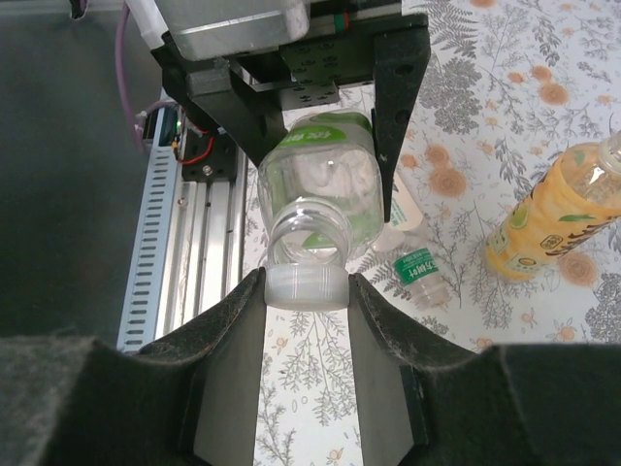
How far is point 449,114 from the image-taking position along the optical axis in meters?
0.53

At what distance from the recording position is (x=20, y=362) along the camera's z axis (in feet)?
0.11

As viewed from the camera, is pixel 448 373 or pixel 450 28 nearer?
pixel 448 373

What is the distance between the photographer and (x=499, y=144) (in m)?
0.50

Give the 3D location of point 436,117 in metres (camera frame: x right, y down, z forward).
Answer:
(0.171, -0.156, 0.524)

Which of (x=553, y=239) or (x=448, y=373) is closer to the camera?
(x=448, y=373)

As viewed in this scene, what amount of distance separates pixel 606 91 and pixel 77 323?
2.457 feet

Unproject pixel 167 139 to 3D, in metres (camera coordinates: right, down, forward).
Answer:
(-0.201, -0.128, 0.528)

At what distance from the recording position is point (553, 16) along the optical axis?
601mm

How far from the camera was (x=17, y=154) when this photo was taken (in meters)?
0.53

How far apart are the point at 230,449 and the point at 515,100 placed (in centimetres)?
59.0

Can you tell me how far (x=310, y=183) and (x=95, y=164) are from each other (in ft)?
1.50

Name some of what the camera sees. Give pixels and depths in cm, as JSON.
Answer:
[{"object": "amber bottle", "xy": [547, 217], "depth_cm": 30.7}, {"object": "small green bottle", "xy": [417, 271], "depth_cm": 38.8}, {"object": "soda bottle", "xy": [321, 184], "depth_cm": 16.8}]

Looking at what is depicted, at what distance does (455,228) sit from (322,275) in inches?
14.08

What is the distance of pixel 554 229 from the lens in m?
0.31

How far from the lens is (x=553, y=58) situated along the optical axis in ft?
1.84

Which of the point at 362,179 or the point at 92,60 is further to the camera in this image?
the point at 92,60

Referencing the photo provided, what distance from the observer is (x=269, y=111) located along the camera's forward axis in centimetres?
20.8
